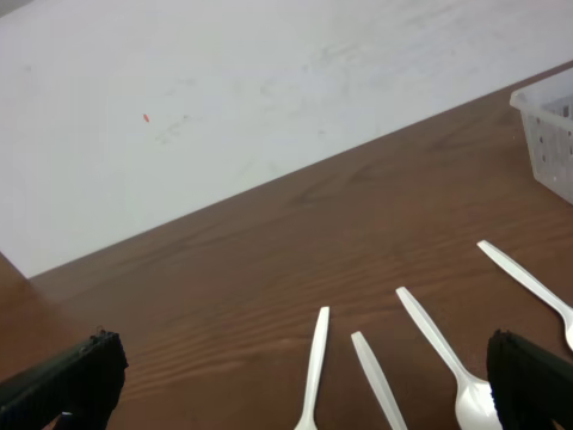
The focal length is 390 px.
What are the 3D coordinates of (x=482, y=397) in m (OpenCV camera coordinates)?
(0.115, 0.107, 0.220)

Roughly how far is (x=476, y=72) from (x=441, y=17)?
0.315 ft

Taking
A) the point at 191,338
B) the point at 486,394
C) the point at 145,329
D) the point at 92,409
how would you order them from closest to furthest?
the point at 92,409 → the point at 486,394 → the point at 191,338 → the point at 145,329

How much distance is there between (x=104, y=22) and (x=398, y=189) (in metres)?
0.427

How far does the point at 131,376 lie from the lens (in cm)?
37.4

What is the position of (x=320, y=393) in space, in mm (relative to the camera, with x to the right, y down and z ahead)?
(25, 128, 276)

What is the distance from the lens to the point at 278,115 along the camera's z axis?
56.1cm

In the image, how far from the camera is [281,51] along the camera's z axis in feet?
1.705

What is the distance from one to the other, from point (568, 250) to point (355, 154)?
1.116 ft

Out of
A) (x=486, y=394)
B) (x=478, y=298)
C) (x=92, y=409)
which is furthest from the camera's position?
(x=478, y=298)

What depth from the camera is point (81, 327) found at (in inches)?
19.20

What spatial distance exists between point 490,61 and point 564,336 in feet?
1.420

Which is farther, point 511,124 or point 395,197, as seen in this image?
point 511,124

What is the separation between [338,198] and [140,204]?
1.075 ft

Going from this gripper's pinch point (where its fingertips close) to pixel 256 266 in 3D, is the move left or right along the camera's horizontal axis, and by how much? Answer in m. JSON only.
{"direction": "left", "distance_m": 0.037}

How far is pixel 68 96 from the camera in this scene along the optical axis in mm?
545

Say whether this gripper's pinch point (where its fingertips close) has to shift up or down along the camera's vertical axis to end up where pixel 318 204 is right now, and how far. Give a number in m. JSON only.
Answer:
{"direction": "up", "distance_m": 0.047}

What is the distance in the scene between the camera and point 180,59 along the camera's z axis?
523 mm

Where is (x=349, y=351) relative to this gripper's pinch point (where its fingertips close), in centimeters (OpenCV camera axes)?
(4.6, 7.1, 20.0)

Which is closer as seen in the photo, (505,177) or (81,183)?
(505,177)

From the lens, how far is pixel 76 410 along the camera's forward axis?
0.085 m

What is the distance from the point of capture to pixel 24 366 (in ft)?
1.540

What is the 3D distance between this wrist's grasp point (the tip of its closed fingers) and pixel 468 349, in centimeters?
21.0

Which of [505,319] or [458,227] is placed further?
[458,227]

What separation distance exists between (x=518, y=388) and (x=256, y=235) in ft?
1.416

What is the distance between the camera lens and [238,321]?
37.7cm

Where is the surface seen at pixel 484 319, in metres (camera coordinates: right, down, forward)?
(0.141, 0.074, 0.270)
